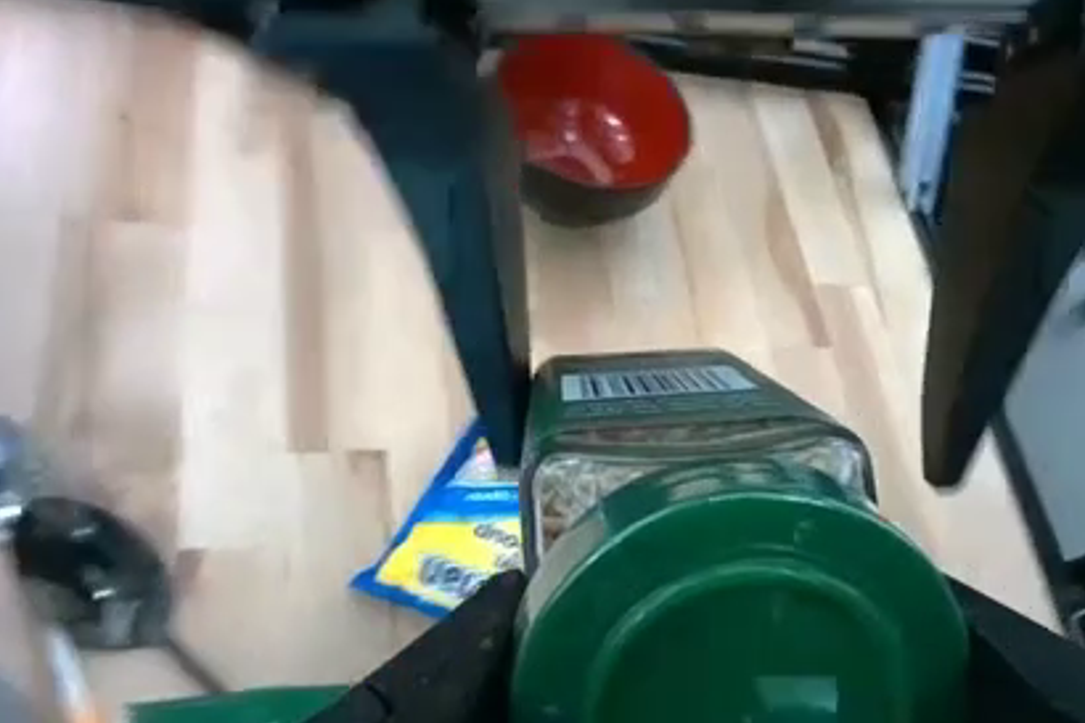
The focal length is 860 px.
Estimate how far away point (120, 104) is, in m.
0.45
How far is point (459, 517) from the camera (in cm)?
37.0
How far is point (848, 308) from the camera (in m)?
0.55
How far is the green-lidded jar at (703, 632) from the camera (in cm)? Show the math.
Actual size: about 4.3 cm
Endpoints: (520, 624), (964, 645)
Apparent size = sqrt((964 - 520)^2 + (645 - 624)^2) = 444 px
Depth = focal length * actual size / apparent size = 860 * 4.3 / 444 = 8.3 cm
